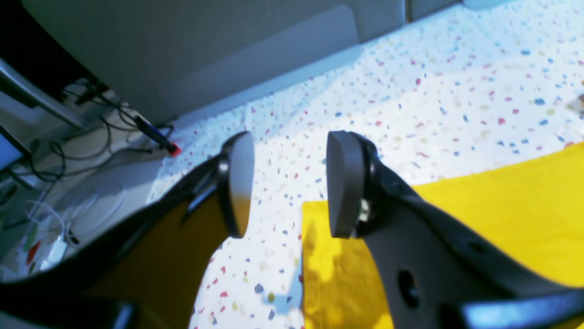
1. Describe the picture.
Two dark gripper fingers hover over a white surface with colourful speckles, where a bright yellow piece of material lies, with a grey panel and some cables behind.
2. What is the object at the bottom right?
It is a piece of bright yellow material, probably cloth, lying flat.
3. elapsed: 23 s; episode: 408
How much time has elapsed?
23 seconds
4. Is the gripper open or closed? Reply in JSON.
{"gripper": "open"}
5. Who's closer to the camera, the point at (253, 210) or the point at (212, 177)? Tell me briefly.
The point at (212, 177), I think.
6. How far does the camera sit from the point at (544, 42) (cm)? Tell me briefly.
Around 38.8 cm.
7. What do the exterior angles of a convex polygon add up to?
Taking one at each vertex, they add up to 360 degrees.
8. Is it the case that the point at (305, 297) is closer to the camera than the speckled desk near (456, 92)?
Yes
